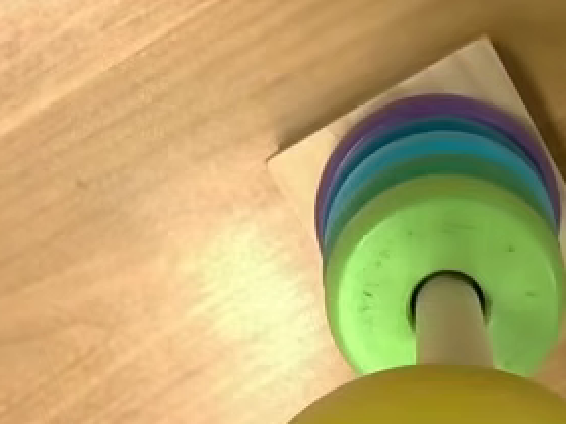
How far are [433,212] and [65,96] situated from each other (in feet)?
0.562

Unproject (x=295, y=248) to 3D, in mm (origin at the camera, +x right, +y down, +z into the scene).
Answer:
(5, 13, 293)

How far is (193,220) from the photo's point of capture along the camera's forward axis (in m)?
0.296

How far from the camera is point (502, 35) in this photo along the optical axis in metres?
0.265

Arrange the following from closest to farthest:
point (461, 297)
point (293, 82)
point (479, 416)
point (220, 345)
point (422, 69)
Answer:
1. point (479, 416)
2. point (461, 297)
3. point (422, 69)
4. point (293, 82)
5. point (220, 345)

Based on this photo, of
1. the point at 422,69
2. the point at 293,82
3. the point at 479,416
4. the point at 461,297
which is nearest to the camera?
the point at 479,416

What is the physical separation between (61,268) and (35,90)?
6.4 centimetres

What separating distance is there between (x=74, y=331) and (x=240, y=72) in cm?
11.6

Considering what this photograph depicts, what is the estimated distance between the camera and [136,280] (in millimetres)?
305

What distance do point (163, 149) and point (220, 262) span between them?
4.5 centimetres

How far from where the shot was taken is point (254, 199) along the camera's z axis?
11.46 inches

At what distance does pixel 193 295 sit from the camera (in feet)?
0.994

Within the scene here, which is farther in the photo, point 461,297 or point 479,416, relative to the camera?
point 461,297

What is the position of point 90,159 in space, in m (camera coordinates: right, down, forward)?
(-0.066, -0.018, 0.296)

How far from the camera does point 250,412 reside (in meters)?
0.311

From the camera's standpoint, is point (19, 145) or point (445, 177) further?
point (19, 145)

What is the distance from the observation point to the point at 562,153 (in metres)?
0.270

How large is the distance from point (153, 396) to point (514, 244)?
19.6cm

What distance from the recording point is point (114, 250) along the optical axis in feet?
0.994

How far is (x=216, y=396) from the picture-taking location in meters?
0.312

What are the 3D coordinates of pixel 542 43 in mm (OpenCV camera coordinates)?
(88, -58, 263)

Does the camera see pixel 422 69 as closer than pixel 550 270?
No

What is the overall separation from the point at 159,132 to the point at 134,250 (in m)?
0.044
